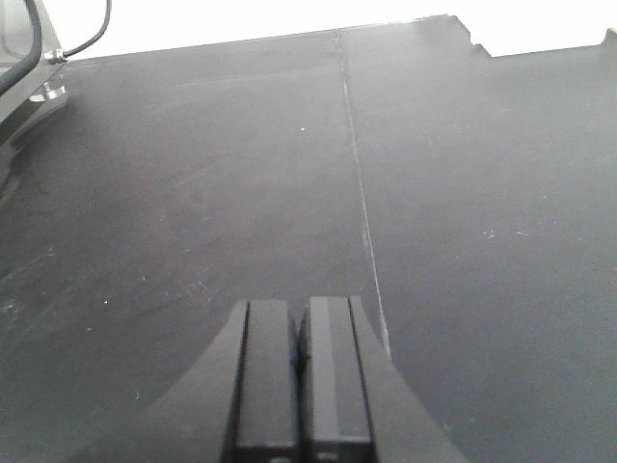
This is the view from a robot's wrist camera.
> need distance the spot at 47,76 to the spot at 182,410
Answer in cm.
about 65.4 centimeters
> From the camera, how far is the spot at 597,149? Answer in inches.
about 15.3 inches
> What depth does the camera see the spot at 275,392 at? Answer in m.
about 0.082 meters
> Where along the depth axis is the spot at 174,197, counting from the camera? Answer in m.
about 0.413 meters
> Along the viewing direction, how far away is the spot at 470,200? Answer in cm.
about 35.6 centimeters
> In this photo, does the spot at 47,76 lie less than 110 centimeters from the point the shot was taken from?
yes
